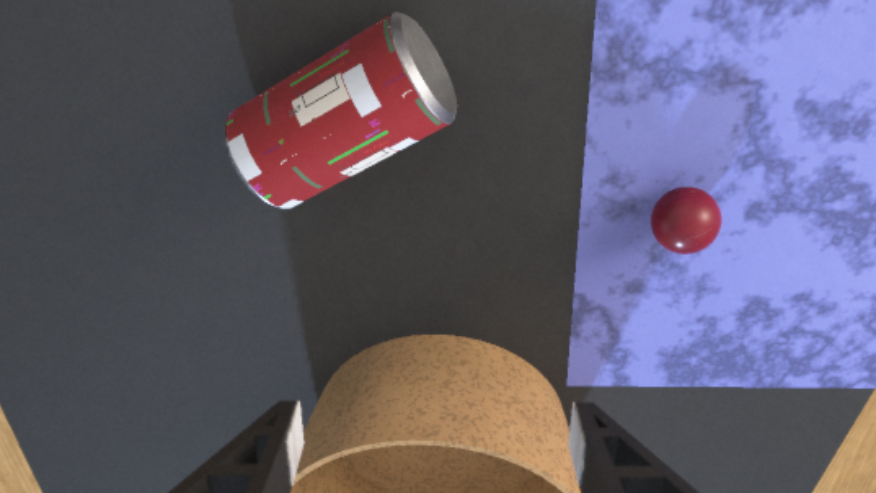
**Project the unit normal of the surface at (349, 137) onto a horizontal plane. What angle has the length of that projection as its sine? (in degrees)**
7°

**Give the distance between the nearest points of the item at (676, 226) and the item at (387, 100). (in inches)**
5.6 inches

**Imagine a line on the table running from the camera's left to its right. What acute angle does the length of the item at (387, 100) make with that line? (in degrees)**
31°

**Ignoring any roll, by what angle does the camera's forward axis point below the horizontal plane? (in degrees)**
55°

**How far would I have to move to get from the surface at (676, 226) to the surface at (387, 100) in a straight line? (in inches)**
7.6 inches

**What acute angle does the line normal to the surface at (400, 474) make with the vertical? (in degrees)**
0°

